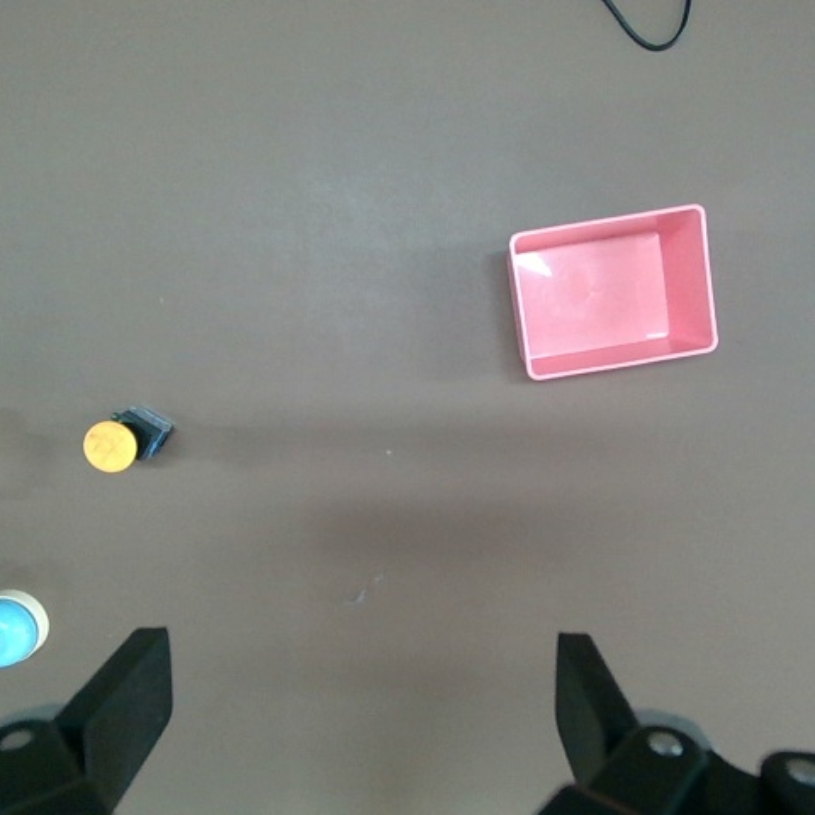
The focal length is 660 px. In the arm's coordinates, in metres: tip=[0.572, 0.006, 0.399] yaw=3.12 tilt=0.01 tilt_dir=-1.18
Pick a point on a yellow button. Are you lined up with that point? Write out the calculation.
Yellow button: at (109, 440)
Where the gripper would land: (397, 427)
Error right in the picture ≈ -0.213 m
Error up in the picture ≈ 0.004 m
Picture right, in the arm's axes = (cos(yaw), sin(yaw)) = (cos(3.12), sin(3.12)) = (-1.000, 0.022)
Picture up, in the arm's axes = (-sin(yaw), cos(yaw)) = (-0.022, -1.000)
Move = error right · picture right + error up · picture up = -0.213 · (-1.000, 0.022) + 0.004 · (-0.022, -1.000) = (0.213, -0.009) m
Target = tip + move = (0.572, 0.006) + (0.213, -0.009) = (0.785, -0.003) m
Length of the move = √(0.213² + (-0.009)²) = 0.213 m
Lined up (within 0.02 m)? 0.213 ≥ 0.02, so no
